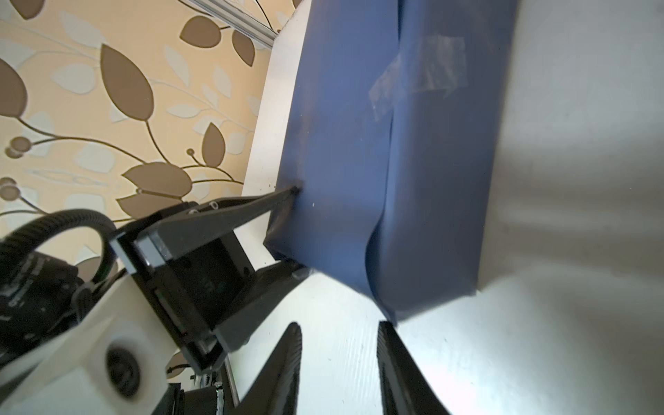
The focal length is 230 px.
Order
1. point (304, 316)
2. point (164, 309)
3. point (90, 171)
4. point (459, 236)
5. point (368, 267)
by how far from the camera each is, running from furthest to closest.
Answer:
1. point (90, 171)
2. point (304, 316)
3. point (164, 309)
4. point (459, 236)
5. point (368, 267)

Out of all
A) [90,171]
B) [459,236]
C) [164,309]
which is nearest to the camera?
[459,236]

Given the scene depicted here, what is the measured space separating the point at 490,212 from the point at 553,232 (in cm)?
2.7

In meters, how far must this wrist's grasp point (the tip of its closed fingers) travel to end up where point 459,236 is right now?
0.069

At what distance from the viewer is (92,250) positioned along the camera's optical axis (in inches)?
20.69

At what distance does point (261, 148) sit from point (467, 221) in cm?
50.2

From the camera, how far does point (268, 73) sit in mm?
613

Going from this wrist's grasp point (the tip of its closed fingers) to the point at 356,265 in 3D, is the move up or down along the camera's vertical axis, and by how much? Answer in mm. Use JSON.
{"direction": "up", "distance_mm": 28}

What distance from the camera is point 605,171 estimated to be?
0.093 metres

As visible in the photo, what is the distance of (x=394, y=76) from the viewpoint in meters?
0.096

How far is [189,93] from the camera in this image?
23.45 inches

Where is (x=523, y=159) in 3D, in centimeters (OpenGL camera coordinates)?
(9.2, 2.0, -11.7)

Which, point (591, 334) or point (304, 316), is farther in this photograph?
point (304, 316)

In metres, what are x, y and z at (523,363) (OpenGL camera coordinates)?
(0.082, -0.067, -0.103)

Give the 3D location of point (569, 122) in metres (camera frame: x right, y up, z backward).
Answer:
(0.104, 0.034, -0.105)

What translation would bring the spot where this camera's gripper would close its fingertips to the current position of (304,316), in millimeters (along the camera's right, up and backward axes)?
(-37, -68, -163)

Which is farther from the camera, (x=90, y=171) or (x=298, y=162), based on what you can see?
(x=90, y=171)

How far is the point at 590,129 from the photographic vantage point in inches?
3.89

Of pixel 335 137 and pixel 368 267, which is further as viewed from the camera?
pixel 335 137

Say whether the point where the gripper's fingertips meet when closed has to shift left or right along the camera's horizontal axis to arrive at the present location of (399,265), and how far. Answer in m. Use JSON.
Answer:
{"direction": "right", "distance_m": 0.023}

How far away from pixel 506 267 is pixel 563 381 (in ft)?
0.144

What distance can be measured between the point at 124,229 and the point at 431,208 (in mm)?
166

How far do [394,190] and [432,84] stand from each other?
4.5 cm

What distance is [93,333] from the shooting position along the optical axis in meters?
0.089

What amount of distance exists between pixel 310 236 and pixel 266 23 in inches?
28.26

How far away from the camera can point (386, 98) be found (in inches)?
3.87

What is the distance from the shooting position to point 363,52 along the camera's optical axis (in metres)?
0.118
